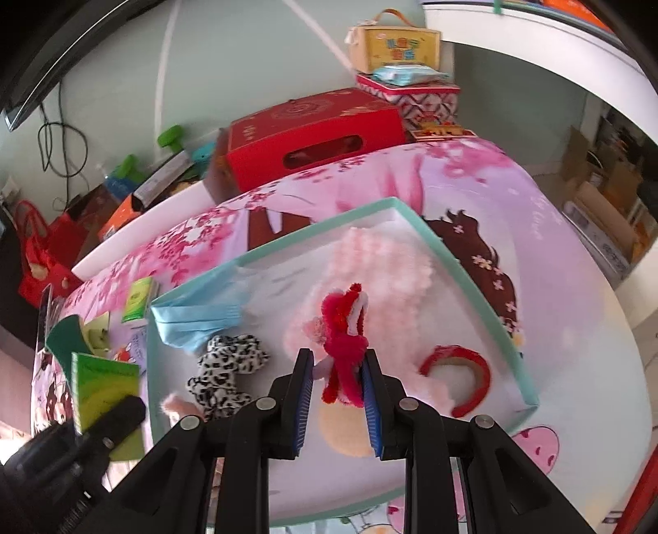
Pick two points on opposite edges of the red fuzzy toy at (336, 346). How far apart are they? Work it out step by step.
Physical size ≈ 5.2 cm
Endpoints: (335, 290), (337, 398)
Size in pixels = √((337 − 335)² + (398 − 290)²) = 108 px
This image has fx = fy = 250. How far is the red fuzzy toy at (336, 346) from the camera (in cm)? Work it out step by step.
Distance from the camera = focal length × physical size / size in pixels = 250 × 5.2 / 108 = 12.0 cm
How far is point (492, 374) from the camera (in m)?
0.155
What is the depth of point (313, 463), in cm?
15.1
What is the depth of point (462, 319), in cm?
18.6
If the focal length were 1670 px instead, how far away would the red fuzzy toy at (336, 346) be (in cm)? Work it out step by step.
Distance from the camera = focal length × physical size / size in pixels = 1670 × 5.2 / 108 = 80.4 cm
